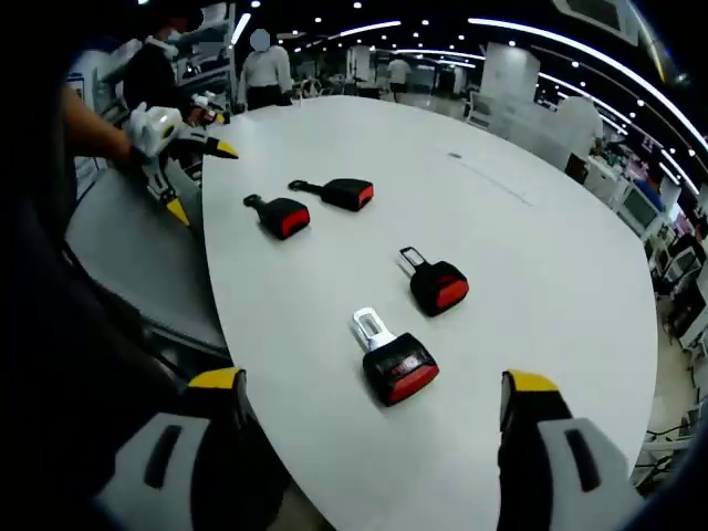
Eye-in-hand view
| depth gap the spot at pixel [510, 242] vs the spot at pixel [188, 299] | 0.091 metres. |
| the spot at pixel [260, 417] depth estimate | 0.155 metres. |
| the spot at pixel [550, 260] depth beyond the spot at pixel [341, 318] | 0.064 metres. |
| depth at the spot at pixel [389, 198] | 0.369 metres. |
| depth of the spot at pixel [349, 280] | 0.255 metres. |
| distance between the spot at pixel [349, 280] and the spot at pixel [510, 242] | 0.256 metres. |
